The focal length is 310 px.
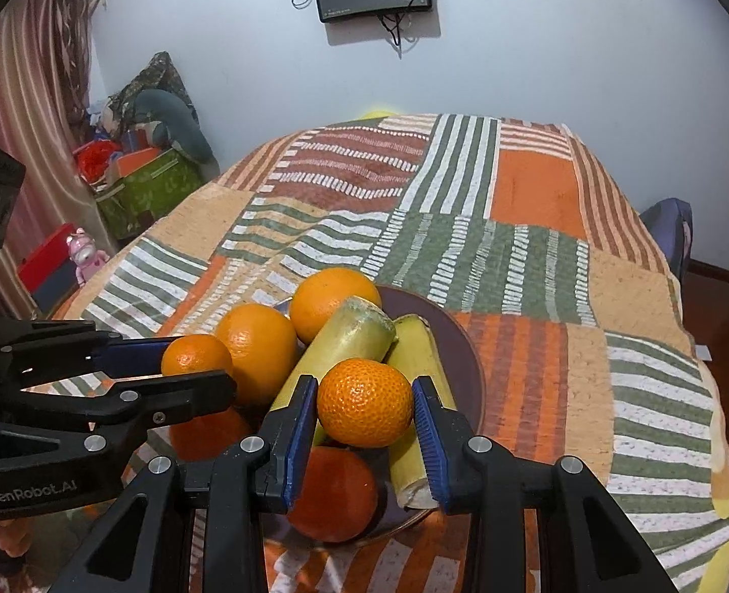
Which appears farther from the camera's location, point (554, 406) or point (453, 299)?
point (453, 299)

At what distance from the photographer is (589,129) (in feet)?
2.719

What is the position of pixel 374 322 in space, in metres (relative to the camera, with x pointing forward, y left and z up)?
(0.160, -0.005, -0.013)

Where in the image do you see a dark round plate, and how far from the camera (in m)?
(465, 352), 0.184 m

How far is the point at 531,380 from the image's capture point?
0.179 m

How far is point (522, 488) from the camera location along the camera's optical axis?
0.059 m

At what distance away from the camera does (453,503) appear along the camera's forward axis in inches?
2.42

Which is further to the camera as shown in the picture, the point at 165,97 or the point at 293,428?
the point at 165,97

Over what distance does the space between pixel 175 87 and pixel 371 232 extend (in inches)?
59.88

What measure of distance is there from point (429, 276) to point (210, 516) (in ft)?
0.822

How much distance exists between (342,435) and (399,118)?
51.2 cm

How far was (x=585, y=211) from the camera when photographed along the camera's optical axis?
1.007 feet

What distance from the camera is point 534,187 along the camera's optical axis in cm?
33.3

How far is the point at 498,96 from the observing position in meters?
0.891

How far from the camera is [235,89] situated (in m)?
1.096

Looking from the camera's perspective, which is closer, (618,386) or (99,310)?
(618,386)

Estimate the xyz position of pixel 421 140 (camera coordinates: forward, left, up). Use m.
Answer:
(0.430, -0.087, 0.239)

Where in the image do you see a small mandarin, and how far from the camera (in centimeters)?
(197, 355), 12.9 centimeters

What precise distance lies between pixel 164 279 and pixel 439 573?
0.387 metres
